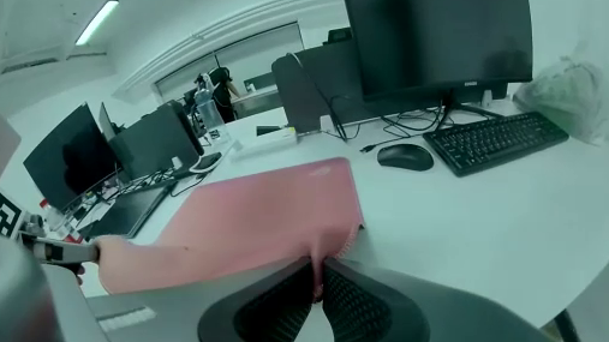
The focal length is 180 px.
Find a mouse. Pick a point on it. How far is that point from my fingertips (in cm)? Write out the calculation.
Where the fingertips would meet: at (306, 251), depth ≈ 10.7 cm
Mouse: at (404, 157), depth ≈ 32.2 cm
Ahead = object depth - fingertip depth = 32.2 - 10.7 = 21.5 cm
Right of the fingertips ≈ 17.2 cm
Down from the fingertips ≈ -7.2 cm
Distance = √(ahead² + right² + down²) = √(21.5² + 17.2² + (-7.2)²) = 28.5 cm
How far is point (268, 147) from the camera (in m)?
0.540
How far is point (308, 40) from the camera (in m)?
2.938
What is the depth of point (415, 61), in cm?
34.4
